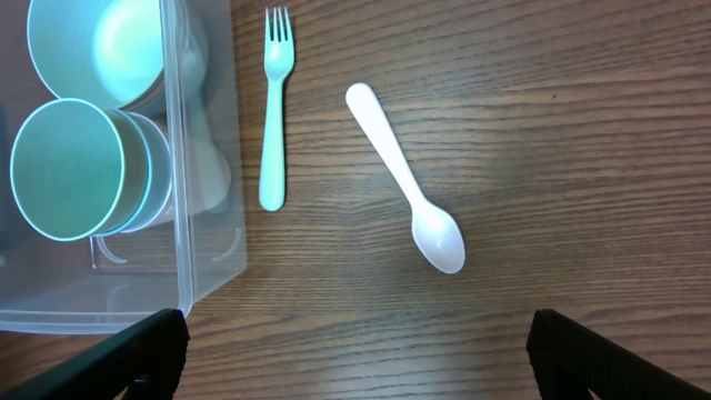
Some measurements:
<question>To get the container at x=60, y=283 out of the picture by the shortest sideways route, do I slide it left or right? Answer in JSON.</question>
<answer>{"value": "left"}</answer>
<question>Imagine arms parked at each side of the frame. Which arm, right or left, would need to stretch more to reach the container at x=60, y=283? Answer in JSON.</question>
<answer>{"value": "right"}</answer>
